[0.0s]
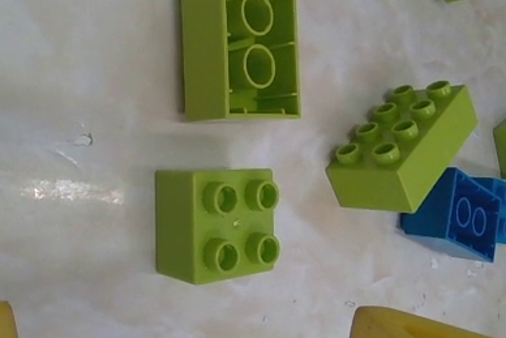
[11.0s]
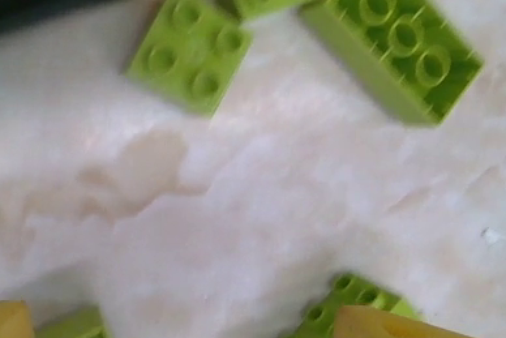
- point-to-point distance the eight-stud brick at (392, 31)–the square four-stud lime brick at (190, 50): 7.5 centimetres
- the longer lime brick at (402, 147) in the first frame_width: 3.4 centimetres
